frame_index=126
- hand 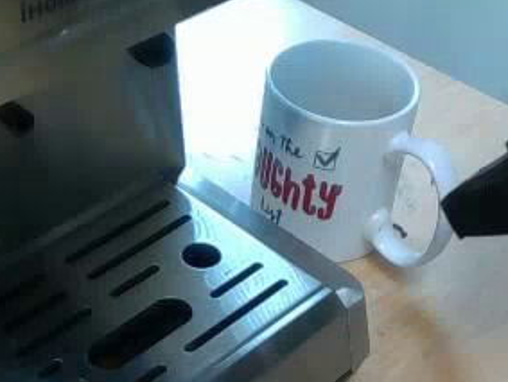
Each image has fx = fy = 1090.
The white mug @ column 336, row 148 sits 21.7 inches from the camera.
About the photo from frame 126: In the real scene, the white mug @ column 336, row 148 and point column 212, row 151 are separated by 5.6 inches, point to point.
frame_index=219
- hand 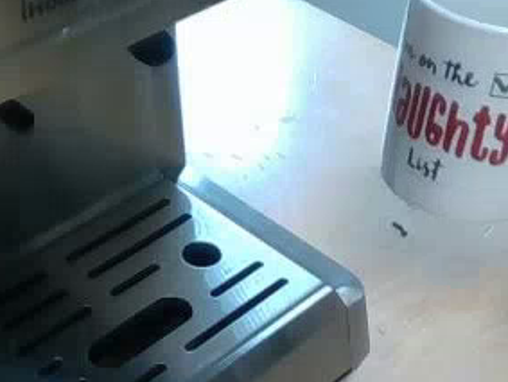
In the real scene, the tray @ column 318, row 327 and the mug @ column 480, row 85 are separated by 4.9 inches, point to point.
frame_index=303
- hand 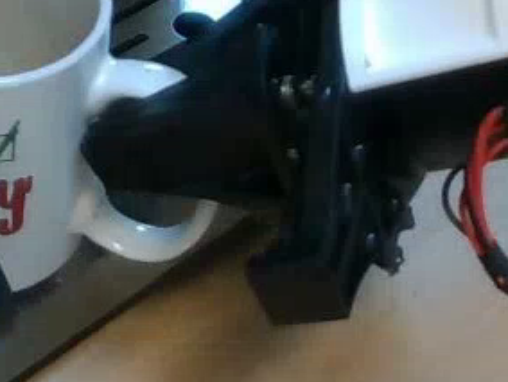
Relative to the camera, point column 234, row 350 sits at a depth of 16.7 inches.
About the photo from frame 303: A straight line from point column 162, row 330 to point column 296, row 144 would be 6.6 inches long.
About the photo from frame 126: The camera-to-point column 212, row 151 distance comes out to 26.6 inches.
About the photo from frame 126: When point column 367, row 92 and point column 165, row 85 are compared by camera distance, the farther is point column 367, row 92.
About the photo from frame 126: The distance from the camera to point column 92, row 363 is 17.9 inches.
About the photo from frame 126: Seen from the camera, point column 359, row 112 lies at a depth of 24.5 inches.
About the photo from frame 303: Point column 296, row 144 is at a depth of 11.0 inches.
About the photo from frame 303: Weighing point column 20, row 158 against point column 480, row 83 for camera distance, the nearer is point column 480, row 83.
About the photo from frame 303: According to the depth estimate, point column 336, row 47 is 10.6 inches from the camera.
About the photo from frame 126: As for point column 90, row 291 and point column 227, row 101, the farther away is point column 227, row 101.
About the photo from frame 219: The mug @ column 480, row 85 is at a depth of 18.3 inches.
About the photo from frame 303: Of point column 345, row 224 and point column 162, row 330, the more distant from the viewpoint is point column 162, row 330.
